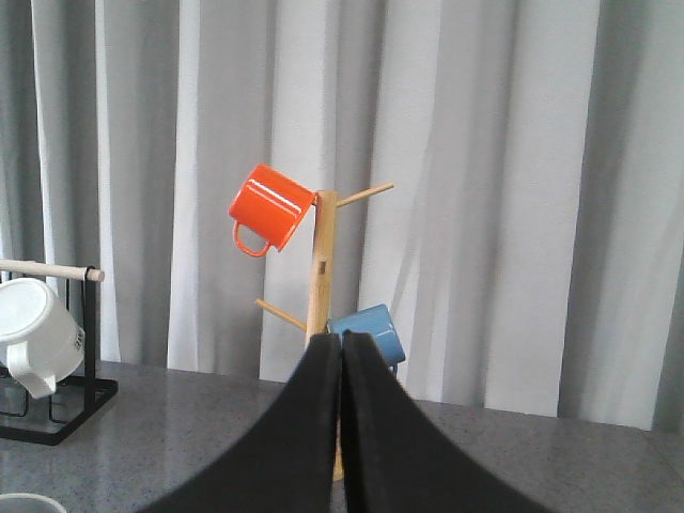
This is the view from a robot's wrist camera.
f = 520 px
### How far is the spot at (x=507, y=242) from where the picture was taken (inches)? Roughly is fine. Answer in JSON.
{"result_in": 27}

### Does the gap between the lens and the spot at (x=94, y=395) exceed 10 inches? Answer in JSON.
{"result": true}

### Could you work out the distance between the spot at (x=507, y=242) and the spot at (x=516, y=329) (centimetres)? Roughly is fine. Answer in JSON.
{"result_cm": 12}

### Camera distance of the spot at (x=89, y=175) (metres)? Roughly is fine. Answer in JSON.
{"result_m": 0.73}

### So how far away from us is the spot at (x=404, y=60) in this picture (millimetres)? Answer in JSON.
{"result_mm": 640}

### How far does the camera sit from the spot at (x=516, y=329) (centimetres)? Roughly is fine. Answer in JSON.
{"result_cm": 71}

